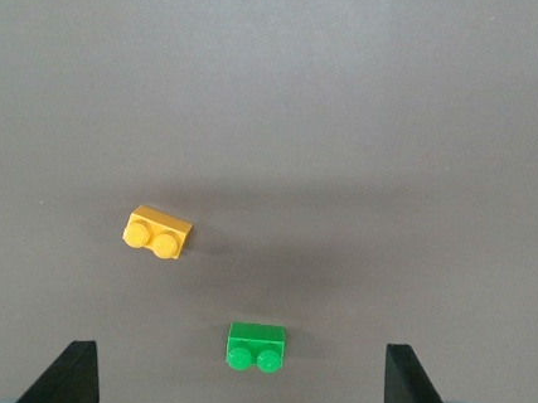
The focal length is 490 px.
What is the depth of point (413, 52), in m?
0.519
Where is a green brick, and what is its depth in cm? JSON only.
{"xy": [255, 344], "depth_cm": 53.3}
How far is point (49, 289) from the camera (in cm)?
56.3
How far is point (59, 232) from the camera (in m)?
0.551
